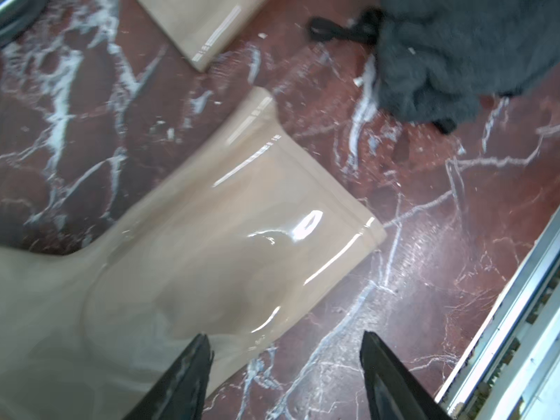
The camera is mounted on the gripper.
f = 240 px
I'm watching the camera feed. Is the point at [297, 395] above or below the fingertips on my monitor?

below

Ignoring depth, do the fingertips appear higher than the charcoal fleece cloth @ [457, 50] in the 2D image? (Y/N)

N

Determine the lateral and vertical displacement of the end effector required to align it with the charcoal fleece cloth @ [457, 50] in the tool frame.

0.113 metres right / 0.106 metres up

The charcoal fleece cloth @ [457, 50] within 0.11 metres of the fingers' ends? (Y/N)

N

